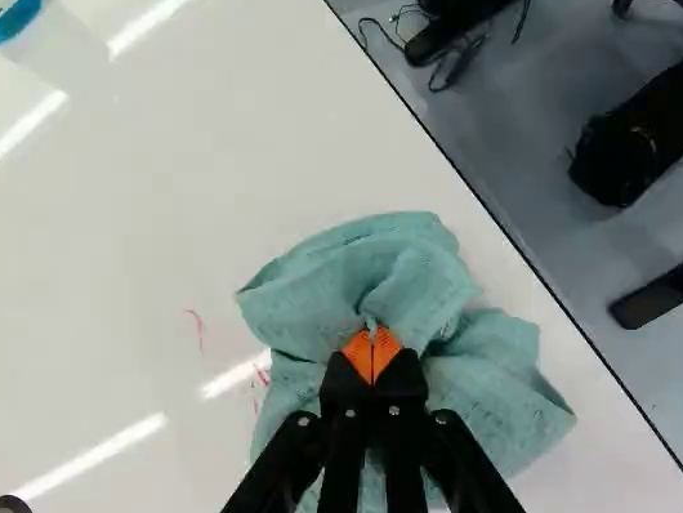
Tell me which of point <362, 271> and point <335, 94> sits nearer to the lens.
Options: point <362, 271> | point <335, 94>
point <362, 271>
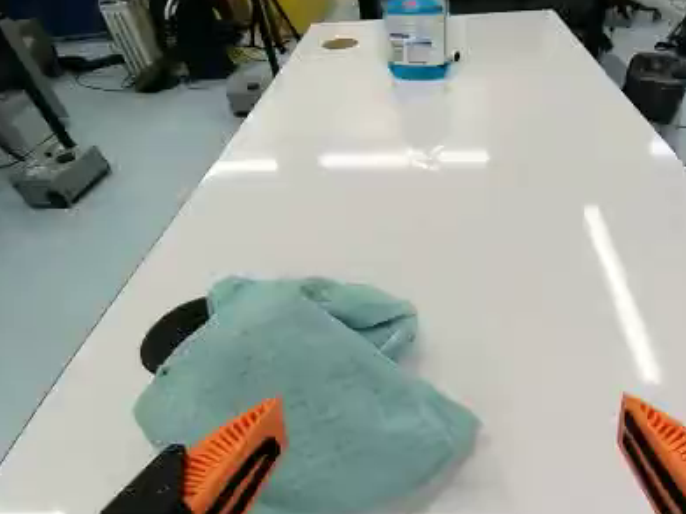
Tell me which of point <20, 99> and the green towel seen at <330, 407> sits nearer to the lens.
Options: point <20, 99> | the green towel seen at <330, 407>
the green towel seen at <330, 407>
